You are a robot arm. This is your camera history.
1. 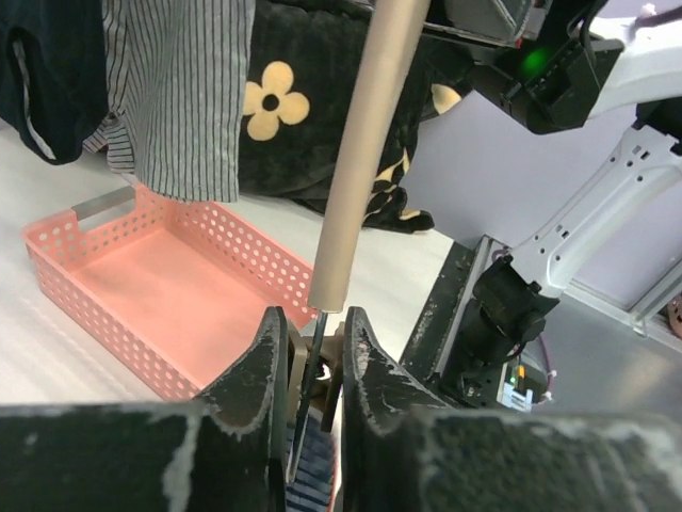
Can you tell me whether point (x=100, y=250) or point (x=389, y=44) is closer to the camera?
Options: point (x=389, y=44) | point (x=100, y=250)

point (x=389, y=44)

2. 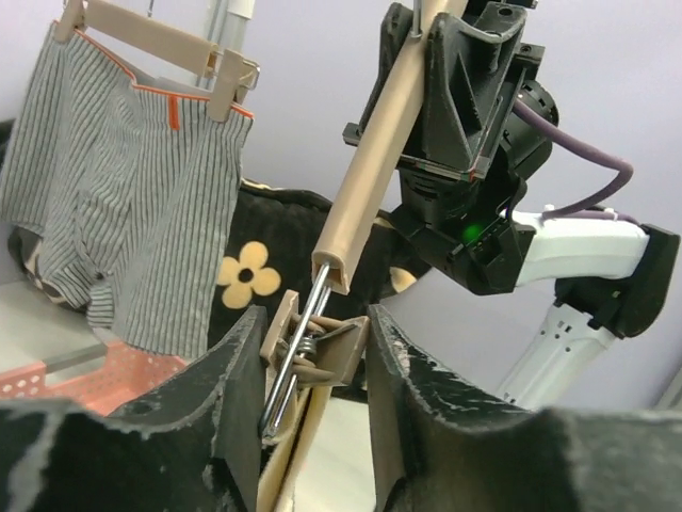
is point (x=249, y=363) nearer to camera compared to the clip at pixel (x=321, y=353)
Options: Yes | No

Yes

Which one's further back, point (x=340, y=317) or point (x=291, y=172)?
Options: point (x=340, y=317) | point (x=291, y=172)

point (x=291, y=172)

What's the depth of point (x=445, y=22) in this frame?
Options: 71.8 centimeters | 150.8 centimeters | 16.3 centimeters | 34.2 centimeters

16.3 centimeters

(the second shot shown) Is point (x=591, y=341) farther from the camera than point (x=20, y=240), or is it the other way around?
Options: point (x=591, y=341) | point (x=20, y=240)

point (x=20, y=240)

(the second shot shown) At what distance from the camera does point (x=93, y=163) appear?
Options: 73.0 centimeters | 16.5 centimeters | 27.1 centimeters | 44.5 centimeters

44.5 centimeters

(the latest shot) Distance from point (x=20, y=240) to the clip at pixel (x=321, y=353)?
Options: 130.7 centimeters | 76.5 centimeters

76.5 centimeters

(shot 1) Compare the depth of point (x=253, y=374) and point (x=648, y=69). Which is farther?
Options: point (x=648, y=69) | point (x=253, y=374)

point (x=648, y=69)

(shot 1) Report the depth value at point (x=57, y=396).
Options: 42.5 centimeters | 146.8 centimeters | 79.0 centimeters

42.5 centimeters

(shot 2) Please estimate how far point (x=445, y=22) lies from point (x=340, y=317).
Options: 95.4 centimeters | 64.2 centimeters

64.2 centimeters

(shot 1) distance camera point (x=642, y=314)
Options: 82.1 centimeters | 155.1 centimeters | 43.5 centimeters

82.1 centimeters

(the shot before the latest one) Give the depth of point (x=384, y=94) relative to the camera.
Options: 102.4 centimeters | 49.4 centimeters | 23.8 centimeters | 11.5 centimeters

11.5 centimeters

